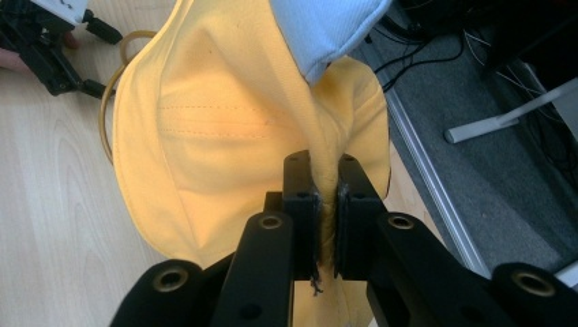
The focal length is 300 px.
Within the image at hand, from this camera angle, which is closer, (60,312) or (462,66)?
(60,312)

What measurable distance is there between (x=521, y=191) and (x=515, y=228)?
0.676 feet

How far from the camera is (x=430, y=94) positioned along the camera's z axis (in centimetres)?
149.3

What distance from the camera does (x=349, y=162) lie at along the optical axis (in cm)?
10.2

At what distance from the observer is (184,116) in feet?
0.498

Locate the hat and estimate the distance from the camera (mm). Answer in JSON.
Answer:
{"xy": [225, 136], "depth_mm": 142}

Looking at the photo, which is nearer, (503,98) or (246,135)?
(246,135)

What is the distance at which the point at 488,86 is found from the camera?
1638 mm

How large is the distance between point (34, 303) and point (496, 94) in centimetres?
201.5

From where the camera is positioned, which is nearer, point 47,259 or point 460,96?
point 47,259

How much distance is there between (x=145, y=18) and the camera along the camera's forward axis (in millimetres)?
475

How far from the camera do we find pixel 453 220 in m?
1.271

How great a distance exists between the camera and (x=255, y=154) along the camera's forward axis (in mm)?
140

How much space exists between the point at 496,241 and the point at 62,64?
158.8cm

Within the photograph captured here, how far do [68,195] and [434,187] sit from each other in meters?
1.311

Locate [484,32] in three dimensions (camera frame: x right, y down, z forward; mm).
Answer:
(1175, -787, 1762)

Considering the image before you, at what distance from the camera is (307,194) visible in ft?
0.265

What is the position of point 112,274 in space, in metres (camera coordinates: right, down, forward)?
(-0.205, 0.130, 0.343)
